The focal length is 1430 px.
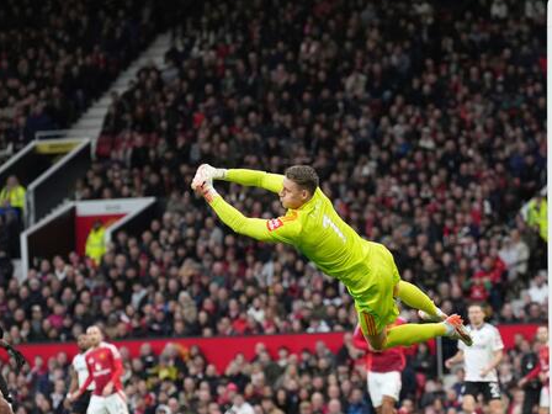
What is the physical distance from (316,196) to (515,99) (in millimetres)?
16220

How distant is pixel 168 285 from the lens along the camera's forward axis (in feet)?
82.0

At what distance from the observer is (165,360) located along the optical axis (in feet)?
75.1

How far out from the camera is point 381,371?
17150 mm

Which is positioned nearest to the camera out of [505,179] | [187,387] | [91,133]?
[187,387]

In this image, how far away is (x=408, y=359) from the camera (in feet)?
71.0

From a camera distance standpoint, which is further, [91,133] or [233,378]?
[91,133]

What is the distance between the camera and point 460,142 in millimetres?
26496

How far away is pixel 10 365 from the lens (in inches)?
951

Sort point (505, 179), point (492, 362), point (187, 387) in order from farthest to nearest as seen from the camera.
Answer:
point (505, 179)
point (187, 387)
point (492, 362)

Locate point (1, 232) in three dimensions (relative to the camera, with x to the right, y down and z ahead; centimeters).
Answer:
(-540, 50, 2803)

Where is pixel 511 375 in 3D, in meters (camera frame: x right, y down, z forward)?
(3.45, 2.46, 20.95)

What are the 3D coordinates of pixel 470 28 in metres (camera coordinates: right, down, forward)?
(3.92, -3.60, 28.90)

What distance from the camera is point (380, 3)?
30517 mm

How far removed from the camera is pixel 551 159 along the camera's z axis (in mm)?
9829

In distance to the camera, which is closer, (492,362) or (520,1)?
(492,362)

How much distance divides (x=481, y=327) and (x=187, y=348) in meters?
6.62

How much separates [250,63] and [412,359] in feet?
33.3

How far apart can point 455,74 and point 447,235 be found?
4700 millimetres

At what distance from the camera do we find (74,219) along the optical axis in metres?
29.1

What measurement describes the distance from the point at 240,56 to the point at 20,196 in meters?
5.56

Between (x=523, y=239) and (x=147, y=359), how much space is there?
21.7 ft

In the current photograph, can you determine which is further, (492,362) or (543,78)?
(543,78)
